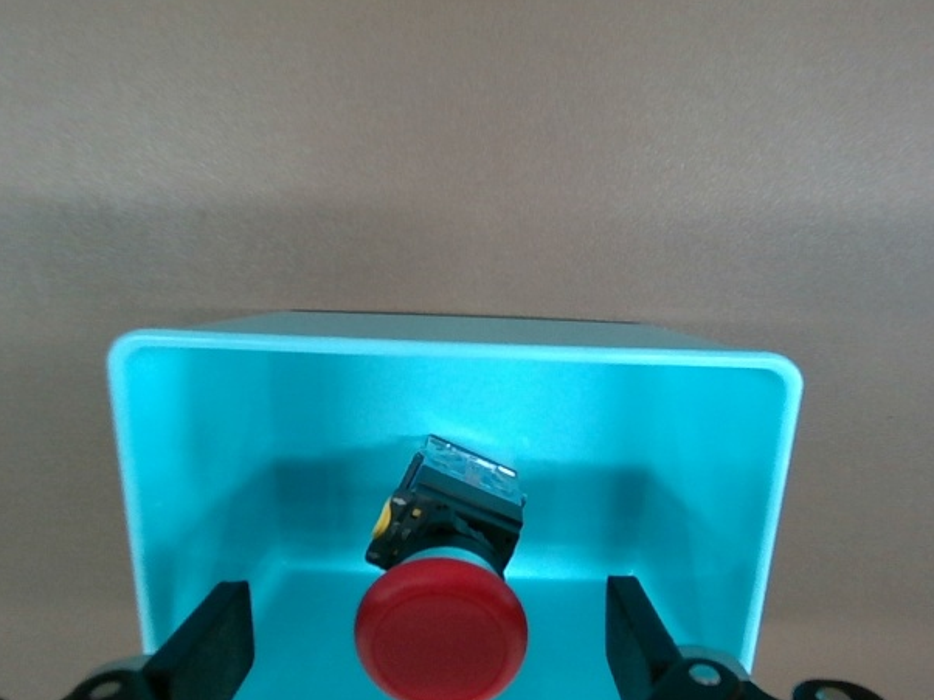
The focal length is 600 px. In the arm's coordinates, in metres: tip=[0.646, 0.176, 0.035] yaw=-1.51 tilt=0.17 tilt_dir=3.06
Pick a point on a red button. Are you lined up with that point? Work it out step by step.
Red button: at (441, 638)
Spot straight below the gripper: (432, 592)
Gap right in the picture: about 0.006 m
Gap up in the picture: about 0.013 m (measured parallel to the ground, though from here the point appears below the landing spot)
Picture right, in the arm's axes = (cos(yaw), sin(yaw)) = (cos(-1.51), sin(-1.51)) = (0.061, -0.998)
Picture up, in the arm's axes = (-sin(yaw), cos(yaw)) = (0.998, 0.061)
Move = gap right * picture right + gap up * picture up = 0.006 * (0.061, -0.998) + 0.013 * (0.998, 0.061) = (0.013, -0.005) m
Target = tip + move = (0.646, 0.176) + (0.013, -0.005) = (0.659, 0.171) m
Distance to move = sqrt(0.013^2 + (-0.005)^2) = 0.014 m
Lined up (within 0.02 m)? 0.014 < 0.02, so yes
